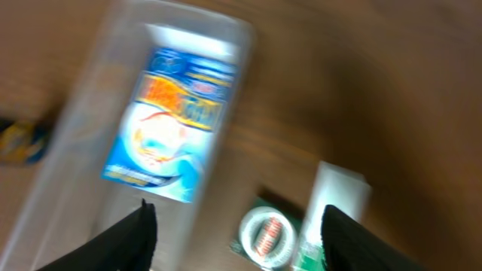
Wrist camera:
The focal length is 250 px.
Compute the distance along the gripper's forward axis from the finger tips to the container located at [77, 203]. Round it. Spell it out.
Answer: sixteen centimetres
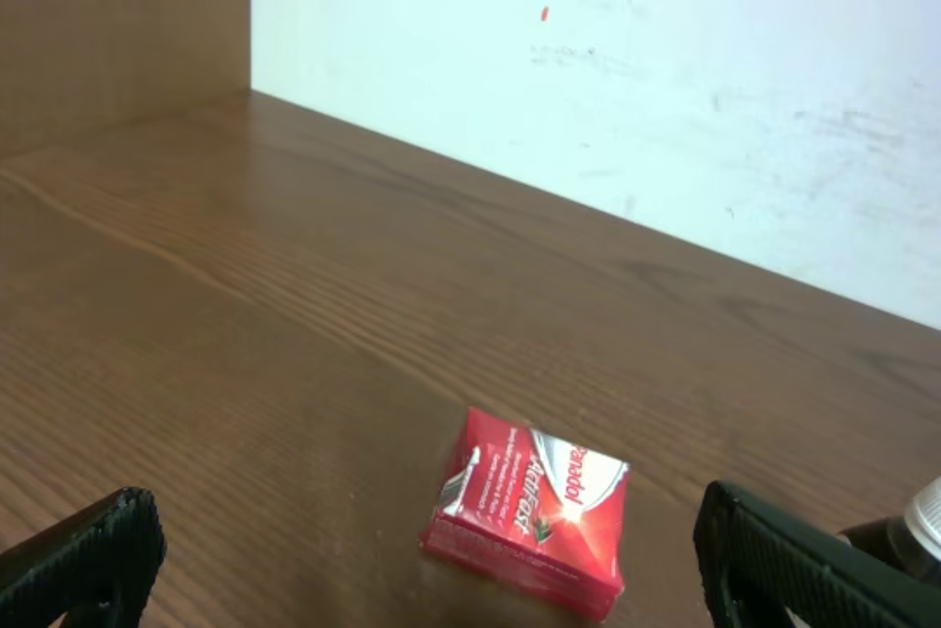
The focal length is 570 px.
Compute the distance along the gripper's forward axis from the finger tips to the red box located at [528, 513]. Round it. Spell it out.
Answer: eleven centimetres
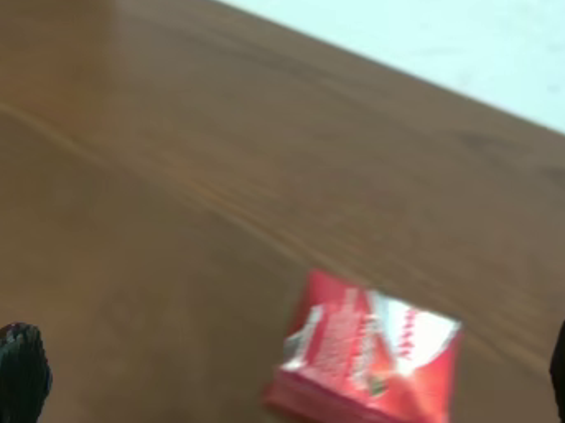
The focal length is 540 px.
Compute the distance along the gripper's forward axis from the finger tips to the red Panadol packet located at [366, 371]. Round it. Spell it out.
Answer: eleven centimetres
